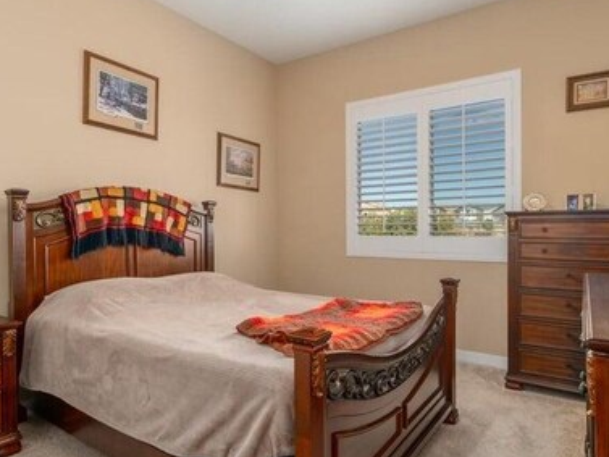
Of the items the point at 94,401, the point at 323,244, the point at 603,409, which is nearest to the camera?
the point at 603,409

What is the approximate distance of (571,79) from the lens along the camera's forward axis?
3.42 m

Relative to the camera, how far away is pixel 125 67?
3.36 metres

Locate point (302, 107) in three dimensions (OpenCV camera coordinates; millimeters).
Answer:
(-28, -1420, 4888)

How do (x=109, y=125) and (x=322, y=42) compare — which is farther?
(x=322, y=42)

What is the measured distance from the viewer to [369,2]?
369cm

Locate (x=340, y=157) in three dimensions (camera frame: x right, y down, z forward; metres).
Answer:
(0.38, -0.78, 4.61)

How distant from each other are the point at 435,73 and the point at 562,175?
1.46m

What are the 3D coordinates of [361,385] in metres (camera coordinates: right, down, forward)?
(0.22, 0.62, 1.67)

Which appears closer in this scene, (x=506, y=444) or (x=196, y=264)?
(x=506, y=444)

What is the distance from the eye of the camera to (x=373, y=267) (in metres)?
4.40

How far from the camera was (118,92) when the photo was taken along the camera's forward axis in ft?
10.9

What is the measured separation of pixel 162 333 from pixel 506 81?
3442 millimetres

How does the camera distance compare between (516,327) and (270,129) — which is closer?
(516,327)

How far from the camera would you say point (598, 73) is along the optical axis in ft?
10.9

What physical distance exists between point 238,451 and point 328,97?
3930 mm

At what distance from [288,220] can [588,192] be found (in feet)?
9.65

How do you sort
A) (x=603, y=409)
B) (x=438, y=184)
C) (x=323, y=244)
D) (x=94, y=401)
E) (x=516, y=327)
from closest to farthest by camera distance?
(x=603, y=409)
(x=94, y=401)
(x=516, y=327)
(x=438, y=184)
(x=323, y=244)

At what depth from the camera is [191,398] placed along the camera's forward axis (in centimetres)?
172

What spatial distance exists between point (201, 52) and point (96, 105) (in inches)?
52.5

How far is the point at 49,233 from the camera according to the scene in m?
2.79

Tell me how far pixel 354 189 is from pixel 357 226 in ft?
1.31

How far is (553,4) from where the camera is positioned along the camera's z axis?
11.5 ft
